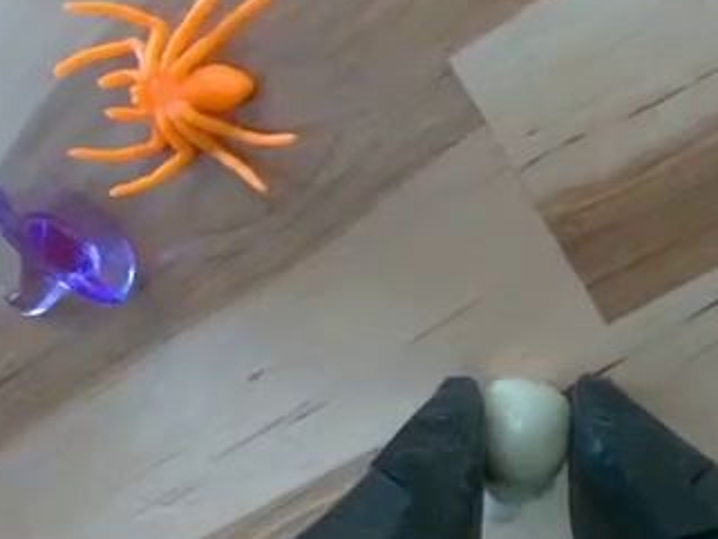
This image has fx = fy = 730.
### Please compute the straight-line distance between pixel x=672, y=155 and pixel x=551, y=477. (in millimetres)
49mm.

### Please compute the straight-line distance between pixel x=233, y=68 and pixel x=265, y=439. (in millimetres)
58mm.

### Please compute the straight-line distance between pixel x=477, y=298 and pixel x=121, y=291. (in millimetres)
55mm.

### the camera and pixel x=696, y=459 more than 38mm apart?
Yes.

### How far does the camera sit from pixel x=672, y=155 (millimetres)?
91mm.

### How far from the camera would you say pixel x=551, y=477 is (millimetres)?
102mm.

